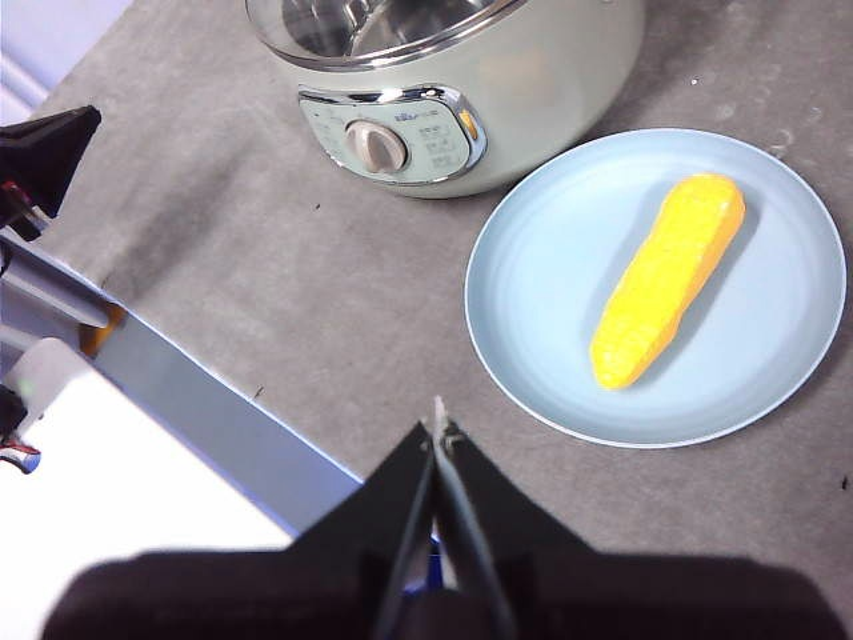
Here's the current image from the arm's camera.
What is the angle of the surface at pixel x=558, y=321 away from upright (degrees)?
Around 88°.
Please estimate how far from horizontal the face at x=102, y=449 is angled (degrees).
Around 0°.
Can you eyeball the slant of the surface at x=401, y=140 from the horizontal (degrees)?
Around 83°.
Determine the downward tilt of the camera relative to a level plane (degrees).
Around 56°.
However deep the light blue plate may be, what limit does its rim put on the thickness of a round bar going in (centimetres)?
Around 19.1cm.
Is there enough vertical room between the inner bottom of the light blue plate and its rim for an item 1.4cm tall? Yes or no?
Yes.
